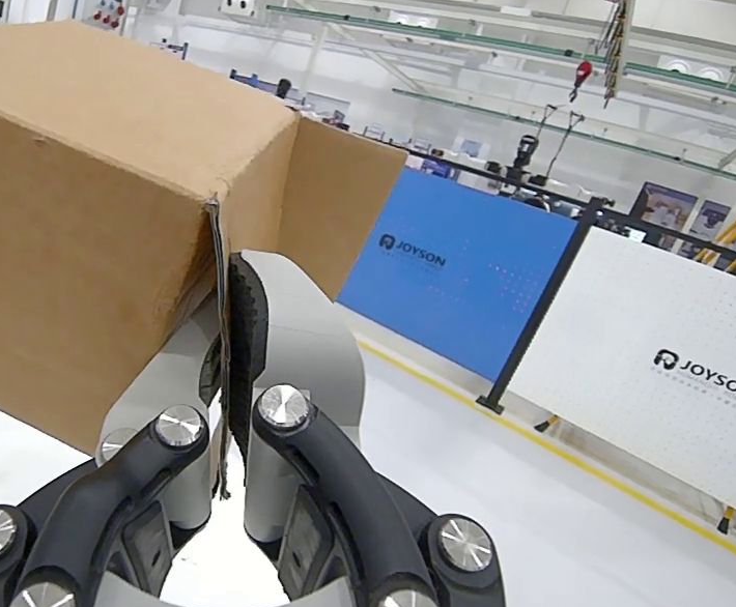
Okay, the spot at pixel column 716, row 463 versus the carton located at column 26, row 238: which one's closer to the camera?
Going with the carton located at column 26, row 238.

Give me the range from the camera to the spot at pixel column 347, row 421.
It's 0.09 m away.

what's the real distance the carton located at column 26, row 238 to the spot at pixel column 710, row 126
The distance is about 6.11 m.

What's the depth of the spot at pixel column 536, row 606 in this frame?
Roughly 1.55 m.

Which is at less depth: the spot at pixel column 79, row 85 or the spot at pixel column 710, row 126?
Going with the spot at pixel column 79, row 85.

